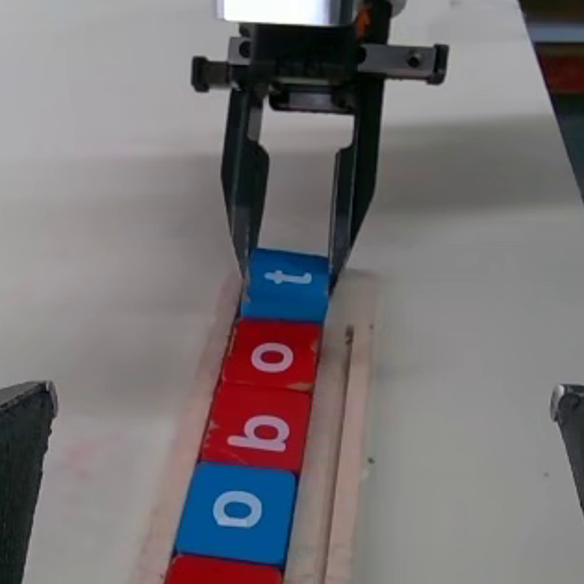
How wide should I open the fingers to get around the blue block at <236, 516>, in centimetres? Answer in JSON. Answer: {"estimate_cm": 3.1}
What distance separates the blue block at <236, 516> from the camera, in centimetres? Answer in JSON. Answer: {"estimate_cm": 21.0}
